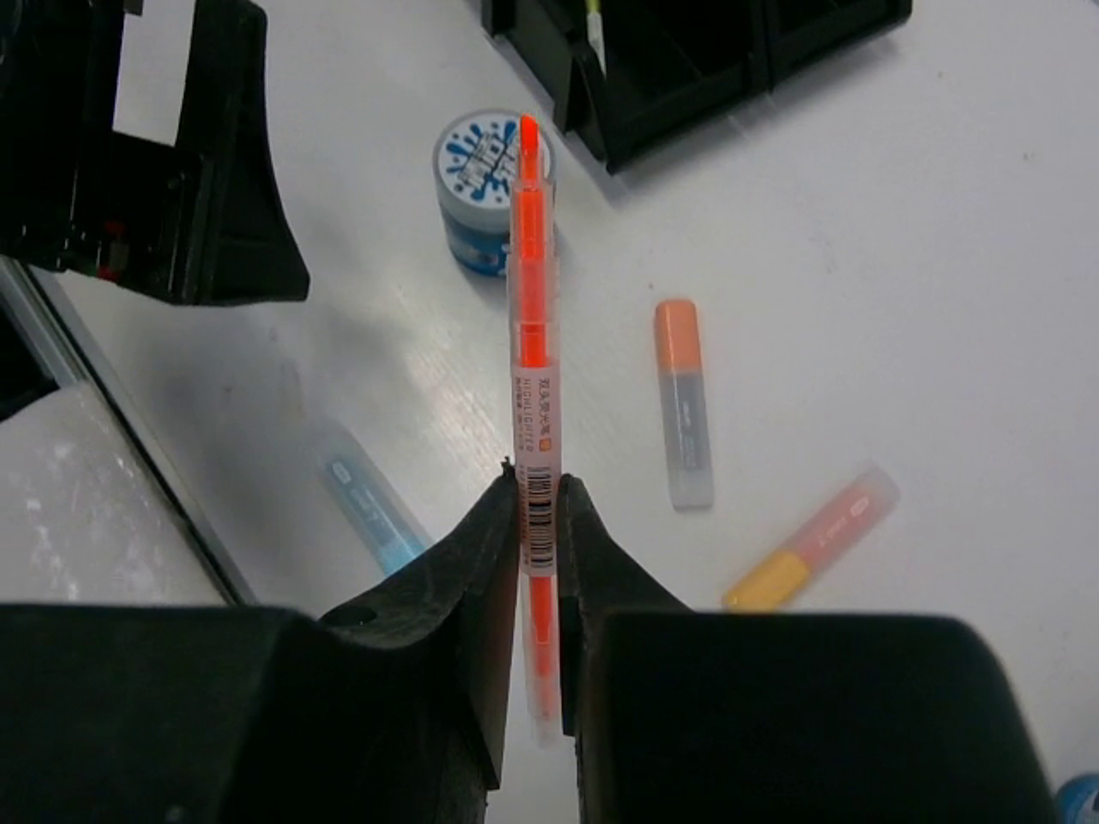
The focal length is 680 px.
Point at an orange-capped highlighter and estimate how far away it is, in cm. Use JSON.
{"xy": [677, 316], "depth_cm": 38.7}
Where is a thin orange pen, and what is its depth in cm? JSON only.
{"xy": [533, 261], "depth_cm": 12.9}
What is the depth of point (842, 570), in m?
0.365
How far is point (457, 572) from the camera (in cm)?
9.1
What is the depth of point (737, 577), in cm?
36.1
